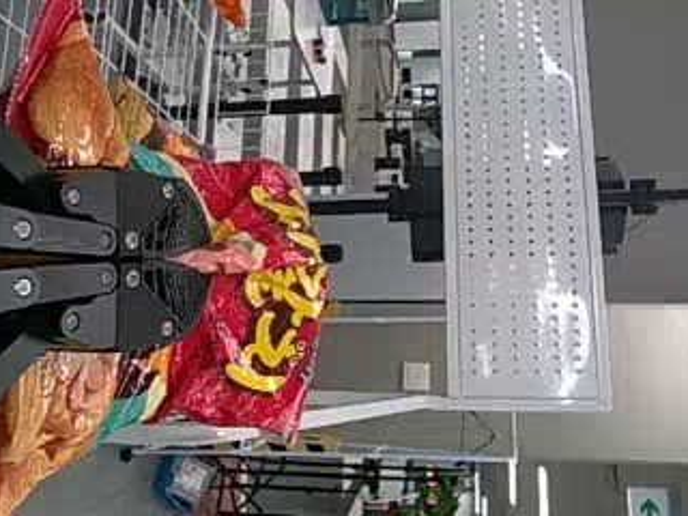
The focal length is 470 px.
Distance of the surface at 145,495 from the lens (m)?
2.090 metres.
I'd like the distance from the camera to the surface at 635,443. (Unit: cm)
195.1 centimetres.
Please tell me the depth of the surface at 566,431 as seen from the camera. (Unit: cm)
200.2 centimetres.
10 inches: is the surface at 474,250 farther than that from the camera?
Yep.
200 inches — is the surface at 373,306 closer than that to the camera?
Yep.
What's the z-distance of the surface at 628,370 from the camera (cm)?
199.3 centimetres.
